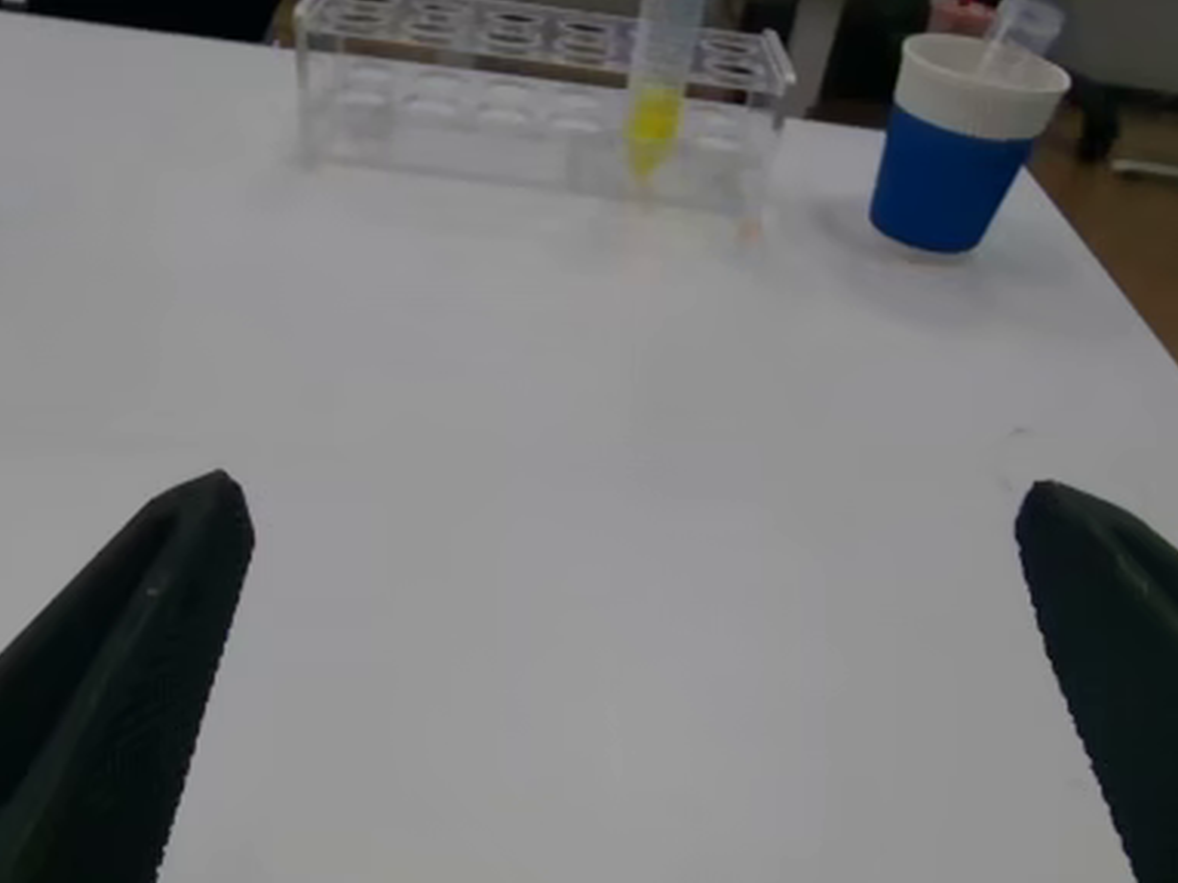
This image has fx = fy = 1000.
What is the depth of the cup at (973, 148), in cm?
46.0
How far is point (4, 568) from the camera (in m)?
0.29
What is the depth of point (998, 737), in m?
0.29
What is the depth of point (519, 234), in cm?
48.1
